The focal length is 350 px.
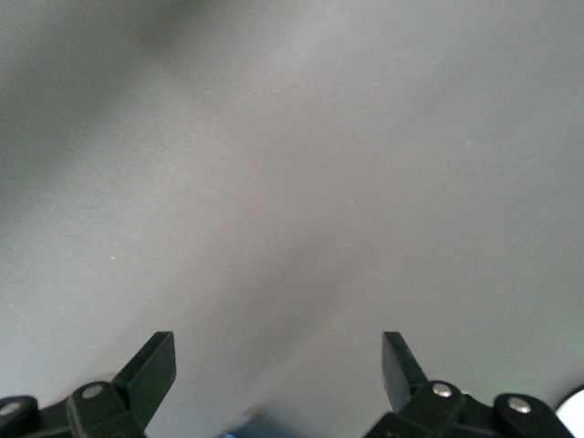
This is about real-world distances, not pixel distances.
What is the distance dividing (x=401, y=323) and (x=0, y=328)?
0.523 meters

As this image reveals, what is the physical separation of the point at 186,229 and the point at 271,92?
18.7 cm

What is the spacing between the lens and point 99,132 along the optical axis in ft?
1.275

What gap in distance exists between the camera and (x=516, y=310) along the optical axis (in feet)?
1.544

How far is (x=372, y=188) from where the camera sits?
419mm

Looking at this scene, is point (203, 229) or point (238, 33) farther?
point (203, 229)

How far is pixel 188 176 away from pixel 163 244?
91 mm

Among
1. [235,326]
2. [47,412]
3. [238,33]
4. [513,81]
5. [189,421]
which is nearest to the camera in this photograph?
[47,412]

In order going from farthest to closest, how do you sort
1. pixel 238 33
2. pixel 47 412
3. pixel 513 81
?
pixel 513 81 → pixel 238 33 → pixel 47 412

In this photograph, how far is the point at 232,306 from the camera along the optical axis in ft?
1.493

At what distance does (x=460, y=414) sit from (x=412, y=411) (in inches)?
0.54

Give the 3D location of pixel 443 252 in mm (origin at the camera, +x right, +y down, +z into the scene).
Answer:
(188, 40, 445)

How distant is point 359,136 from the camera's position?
403mm

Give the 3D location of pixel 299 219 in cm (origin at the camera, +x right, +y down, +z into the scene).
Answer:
(0.7, -0.1, 42.6)

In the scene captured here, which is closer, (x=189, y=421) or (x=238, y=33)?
(x=238, y=33)

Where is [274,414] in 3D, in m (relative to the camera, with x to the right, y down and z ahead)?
(-0.029, 0.277, 0.501)

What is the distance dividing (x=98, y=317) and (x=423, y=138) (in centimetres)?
46.3

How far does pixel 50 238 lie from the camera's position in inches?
16.65

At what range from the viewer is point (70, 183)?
403mm

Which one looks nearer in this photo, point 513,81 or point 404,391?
point 404,391

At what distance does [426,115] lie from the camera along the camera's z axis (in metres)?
0.399

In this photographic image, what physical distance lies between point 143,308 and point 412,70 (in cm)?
43.4

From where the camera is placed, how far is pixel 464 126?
404mm
